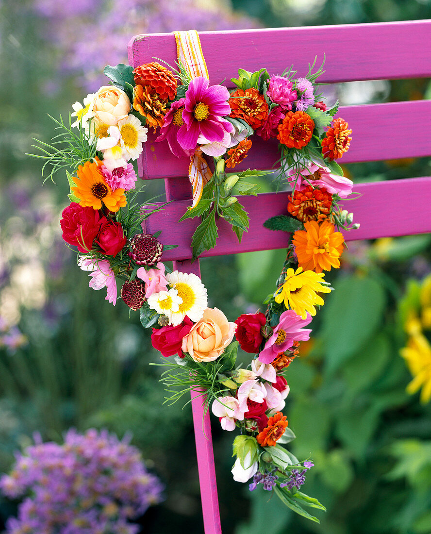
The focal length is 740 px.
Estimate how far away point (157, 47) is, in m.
0.732
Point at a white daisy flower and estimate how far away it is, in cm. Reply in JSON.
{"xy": [188, 296], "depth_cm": 73.1}
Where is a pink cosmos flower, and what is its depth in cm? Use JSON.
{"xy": [204, 113], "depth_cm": 70.2}
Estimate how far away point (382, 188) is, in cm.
84.7
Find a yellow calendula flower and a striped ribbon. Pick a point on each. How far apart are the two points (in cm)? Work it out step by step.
Yellow calendula flower: at (302, 292), depth ≈ 74.7 cm
Striped ribbon: at (195, 70), depth ≈ 73.0 cm
Offset in the image plane ≈ 24.3 cm
Depth offset = 74.7 - 73.0 = 1.7 cm
Total distance = √(offset in the image plane² + depth offset²) = √(24.3² + 1.7²) = 24.4 cm
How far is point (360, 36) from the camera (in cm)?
80.2
